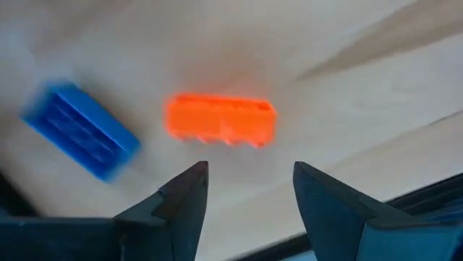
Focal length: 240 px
How far off is the blue block at column 80, row 132 from the red block at column 221, row 119? Report lengths in cm. Return JSON.
Answer: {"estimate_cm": 9.6}
To pick up the blue block at column 80, row 132, how wide is it across? Report lengths in cm. Return JSON.
Answer: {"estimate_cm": 3.8}
